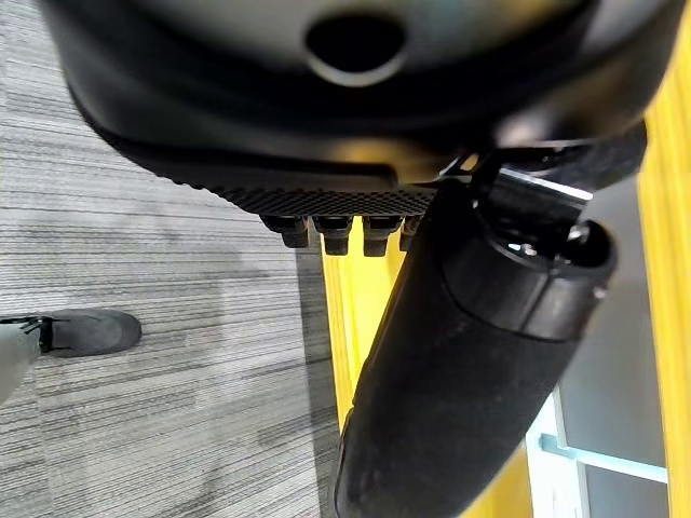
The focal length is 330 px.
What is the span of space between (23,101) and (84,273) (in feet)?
0.829

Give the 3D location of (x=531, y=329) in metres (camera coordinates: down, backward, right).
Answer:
(0.011, -0.065, 0.033)

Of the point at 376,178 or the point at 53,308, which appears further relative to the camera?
the point at 53,308

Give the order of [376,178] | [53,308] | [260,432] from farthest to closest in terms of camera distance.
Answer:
1. [260,432]
2. [53,308]
3. [376,178]

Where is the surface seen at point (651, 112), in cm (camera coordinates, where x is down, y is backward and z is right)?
(-10.4, -21.4, 18.8)

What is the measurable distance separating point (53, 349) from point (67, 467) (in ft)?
0.545

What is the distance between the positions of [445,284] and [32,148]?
640 mm

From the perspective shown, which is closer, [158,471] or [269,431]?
[158,471]

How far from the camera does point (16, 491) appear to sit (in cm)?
41.5

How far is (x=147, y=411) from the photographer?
505 mm

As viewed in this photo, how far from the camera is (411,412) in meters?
0.078

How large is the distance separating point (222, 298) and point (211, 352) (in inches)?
3.66

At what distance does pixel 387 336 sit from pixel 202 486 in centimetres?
62.8

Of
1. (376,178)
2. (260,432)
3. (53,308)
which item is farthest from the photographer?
(260,432)

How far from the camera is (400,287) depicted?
0.079 metres

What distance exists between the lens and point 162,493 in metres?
0.507

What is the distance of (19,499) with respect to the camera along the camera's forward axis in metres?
0.416

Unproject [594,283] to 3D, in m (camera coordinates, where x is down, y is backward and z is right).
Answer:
(0.002, -0.062, 0.044)

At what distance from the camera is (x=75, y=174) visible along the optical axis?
0.478 m

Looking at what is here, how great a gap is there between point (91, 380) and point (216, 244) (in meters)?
0.266

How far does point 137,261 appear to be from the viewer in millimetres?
512

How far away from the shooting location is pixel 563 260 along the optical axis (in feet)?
0.208

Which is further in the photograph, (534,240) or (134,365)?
(134,365)
